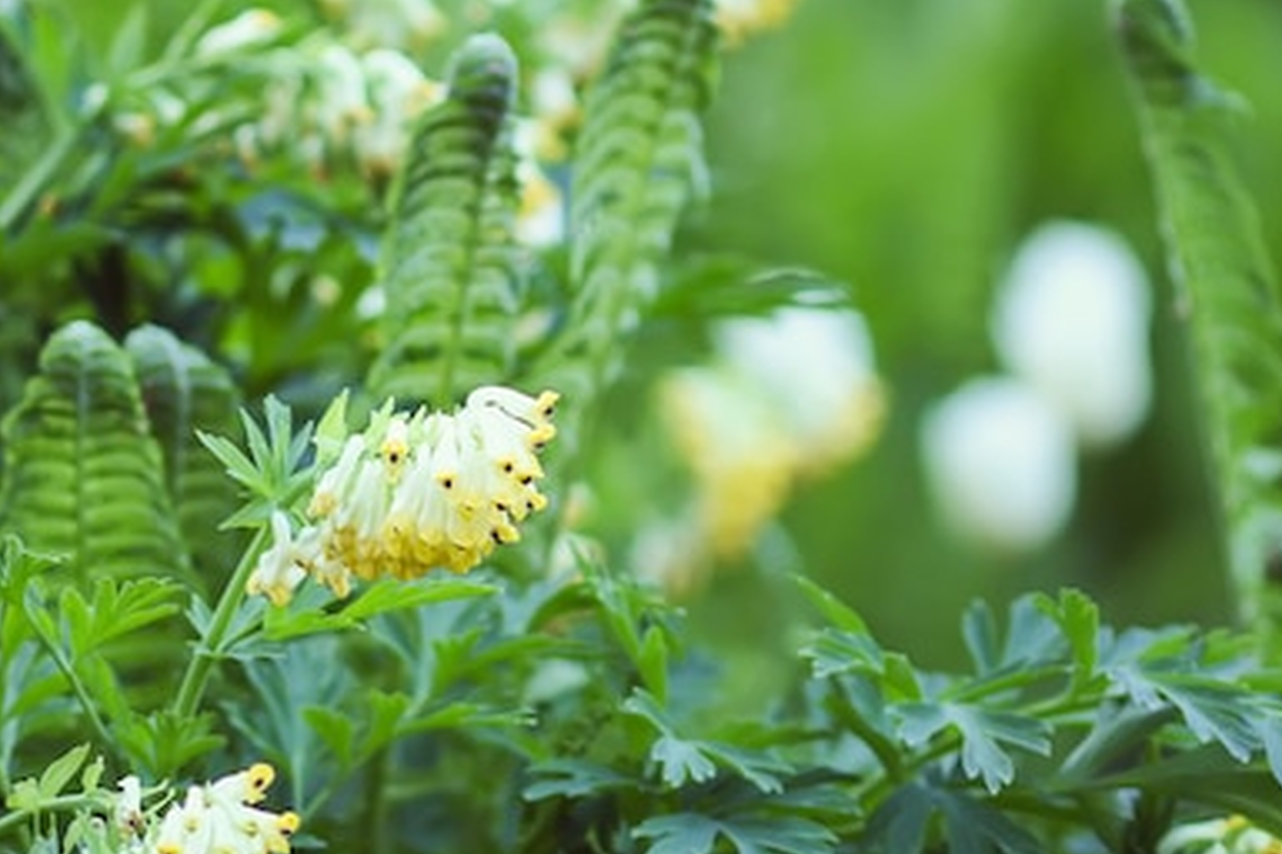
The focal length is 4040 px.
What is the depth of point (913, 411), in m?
1.315
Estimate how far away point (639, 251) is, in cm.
80.6
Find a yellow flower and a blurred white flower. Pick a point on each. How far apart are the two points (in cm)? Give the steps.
Yellow flower: pixel (415, 495), depth ≈ 68.2 cm
Blurred white flower: pixel (1080, 328), depth ≈ 123.9 cm
Difference across the image ≈ 20.5 cm
Depth difference = 123.9 − 68.2 = 55.7 cm
Straight-line distance = √(difference across the image² + depth difference²) = √(20.5² + 55.7²) = 59.4 cm
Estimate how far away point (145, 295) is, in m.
0.833
